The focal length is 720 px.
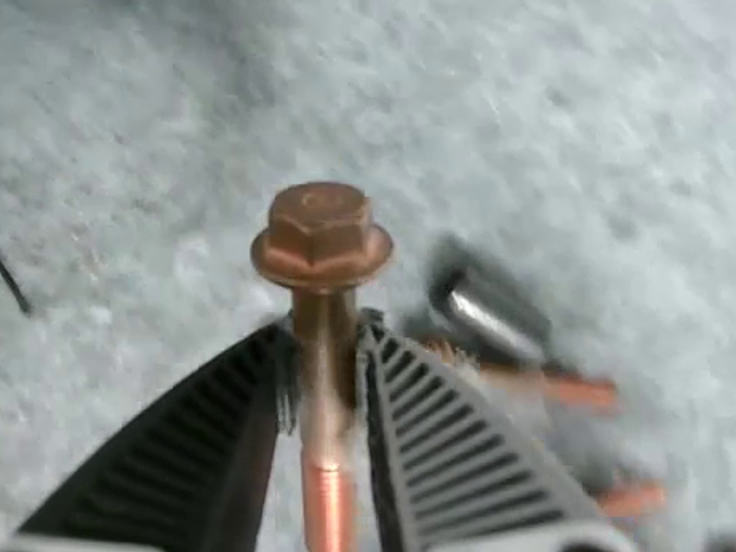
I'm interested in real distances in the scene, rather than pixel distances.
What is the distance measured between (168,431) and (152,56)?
125mm

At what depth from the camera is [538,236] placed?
9.01 inches

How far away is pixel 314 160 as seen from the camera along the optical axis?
206 mm

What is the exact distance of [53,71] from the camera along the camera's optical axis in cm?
18.4

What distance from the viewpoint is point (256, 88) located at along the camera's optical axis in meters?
0.199

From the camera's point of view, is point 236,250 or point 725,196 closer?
point 236,250

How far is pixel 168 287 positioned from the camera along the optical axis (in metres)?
0.197

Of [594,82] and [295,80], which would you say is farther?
[594,82]

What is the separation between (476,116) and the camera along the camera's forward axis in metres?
0.220

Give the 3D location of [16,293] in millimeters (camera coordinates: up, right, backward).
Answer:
(-5, -92, -186)

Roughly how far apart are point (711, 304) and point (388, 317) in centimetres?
11.4

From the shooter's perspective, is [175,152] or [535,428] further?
[535,428]

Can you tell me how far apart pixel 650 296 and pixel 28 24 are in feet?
0.668

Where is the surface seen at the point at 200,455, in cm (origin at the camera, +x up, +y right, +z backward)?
(-2.4, -2.2, -9.7)

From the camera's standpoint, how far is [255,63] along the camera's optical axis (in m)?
0.199

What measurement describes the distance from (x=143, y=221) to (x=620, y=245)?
5.87 inches

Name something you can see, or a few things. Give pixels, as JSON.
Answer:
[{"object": "copper bolt", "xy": [324, 244]}]

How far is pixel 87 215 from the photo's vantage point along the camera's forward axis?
0.621ft
